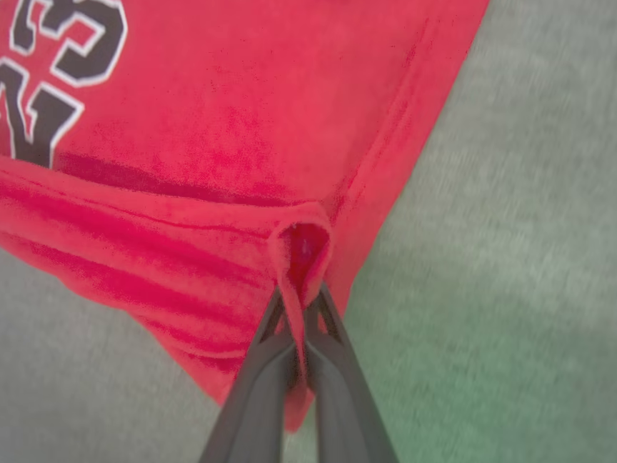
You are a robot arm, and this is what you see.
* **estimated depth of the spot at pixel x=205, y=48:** 14 centimeters
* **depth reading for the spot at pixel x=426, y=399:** 12 centimeters
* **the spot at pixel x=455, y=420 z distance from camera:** 12 centimeters
